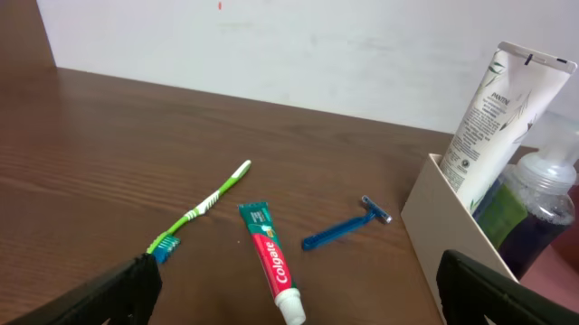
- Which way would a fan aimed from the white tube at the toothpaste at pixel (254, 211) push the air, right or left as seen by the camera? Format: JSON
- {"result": "left"}
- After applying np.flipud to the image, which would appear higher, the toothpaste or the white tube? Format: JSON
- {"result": "the toothpaste"}
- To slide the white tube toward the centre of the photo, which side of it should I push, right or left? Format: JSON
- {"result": "right"}
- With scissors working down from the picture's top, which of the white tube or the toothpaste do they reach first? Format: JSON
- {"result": "the white tube"}
